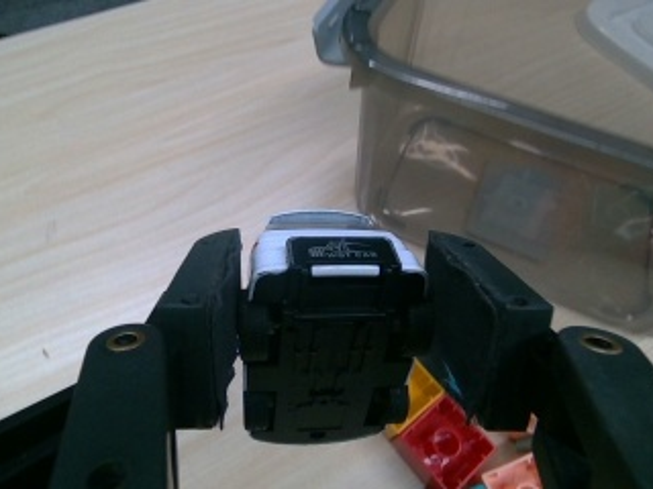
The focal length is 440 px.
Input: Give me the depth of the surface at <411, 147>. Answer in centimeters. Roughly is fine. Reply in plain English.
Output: The estimated depth of the surface at <411, 147> from the camera is 20 centimeters.
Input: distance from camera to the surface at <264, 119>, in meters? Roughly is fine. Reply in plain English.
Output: The camera is separated from the surface at <264, 119> by 0.33 meters.
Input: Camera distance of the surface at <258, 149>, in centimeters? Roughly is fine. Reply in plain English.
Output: The estimated depth of the surface at <258, 149> from the camera is 32 centimeters.
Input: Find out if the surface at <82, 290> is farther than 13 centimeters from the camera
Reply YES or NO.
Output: YES
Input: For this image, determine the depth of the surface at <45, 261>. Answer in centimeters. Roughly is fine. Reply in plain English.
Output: The distance from the camera to the surface at <45, 261> is 26 centimeters.
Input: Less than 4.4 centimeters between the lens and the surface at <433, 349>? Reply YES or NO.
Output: NO
